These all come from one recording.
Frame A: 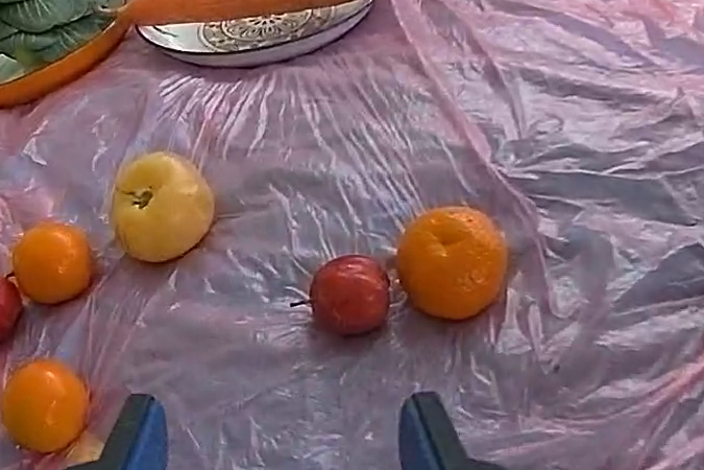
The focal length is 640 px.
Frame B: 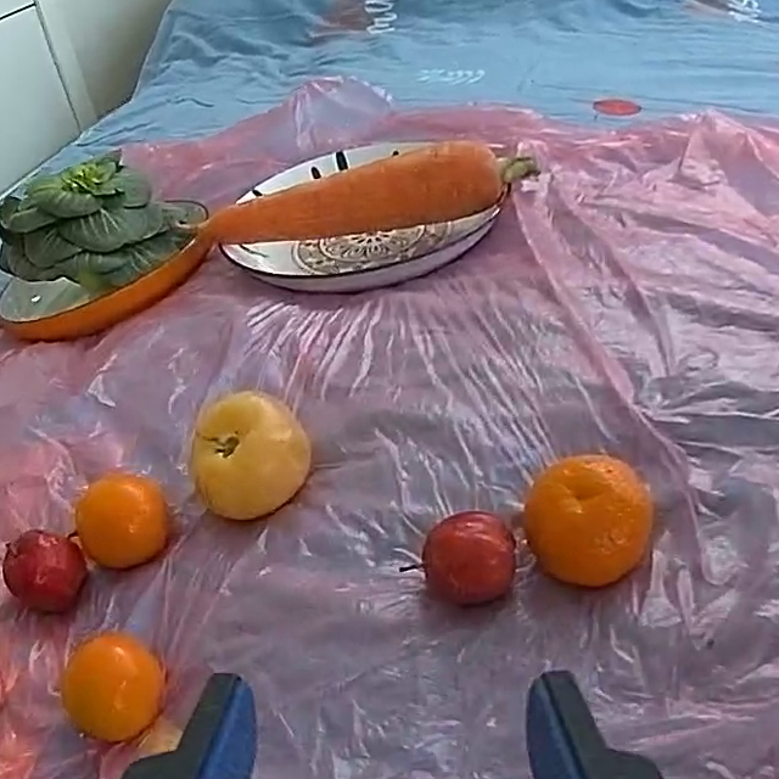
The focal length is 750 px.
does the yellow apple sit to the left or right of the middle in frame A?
left
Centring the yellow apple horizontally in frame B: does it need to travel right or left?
right
